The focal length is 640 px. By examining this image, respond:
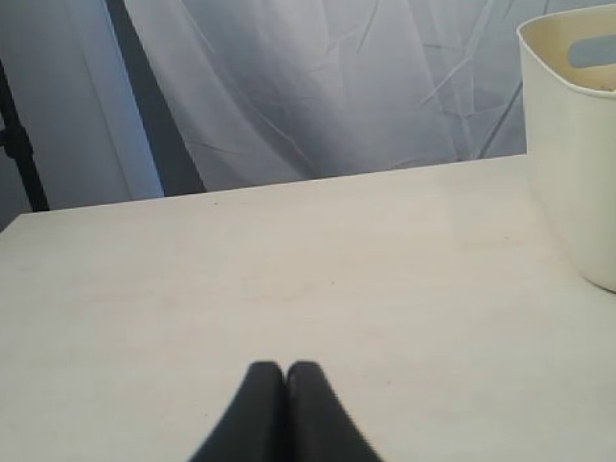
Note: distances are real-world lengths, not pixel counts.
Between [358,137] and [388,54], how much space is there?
0.122 meters

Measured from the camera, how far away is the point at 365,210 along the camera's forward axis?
623 mm

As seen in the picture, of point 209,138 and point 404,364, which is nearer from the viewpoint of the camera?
point 404,364

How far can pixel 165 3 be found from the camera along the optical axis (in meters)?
0.868

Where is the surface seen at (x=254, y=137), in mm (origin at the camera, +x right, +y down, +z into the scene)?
(-80, -141, 965)

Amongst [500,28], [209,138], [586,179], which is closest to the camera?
[586,179]

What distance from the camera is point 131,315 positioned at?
1.709 feet

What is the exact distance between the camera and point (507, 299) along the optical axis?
0.465 meters

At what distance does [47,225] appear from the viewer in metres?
0.715

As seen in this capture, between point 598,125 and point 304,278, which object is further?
point 304,278

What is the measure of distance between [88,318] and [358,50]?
1.550 ft

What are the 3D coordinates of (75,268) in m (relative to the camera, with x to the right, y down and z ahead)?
(-0.223, 0.036, 0.611)

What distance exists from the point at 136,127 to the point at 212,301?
61.6 cm

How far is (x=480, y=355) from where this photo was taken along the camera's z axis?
16.49 inches

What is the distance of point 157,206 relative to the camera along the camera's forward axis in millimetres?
712

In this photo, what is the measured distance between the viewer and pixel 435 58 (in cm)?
78.7

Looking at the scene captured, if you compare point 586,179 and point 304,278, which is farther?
point 304,278

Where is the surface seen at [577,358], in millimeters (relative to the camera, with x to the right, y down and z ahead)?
(163, 78, 403)

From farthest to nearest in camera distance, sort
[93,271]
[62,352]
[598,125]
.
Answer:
1. [93,271]
2. [62,352]
3. [598,125]

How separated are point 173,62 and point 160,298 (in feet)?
1.601

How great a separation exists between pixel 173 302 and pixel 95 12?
62.6cm

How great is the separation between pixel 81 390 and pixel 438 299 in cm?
26.2

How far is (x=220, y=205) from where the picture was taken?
0.688 metres
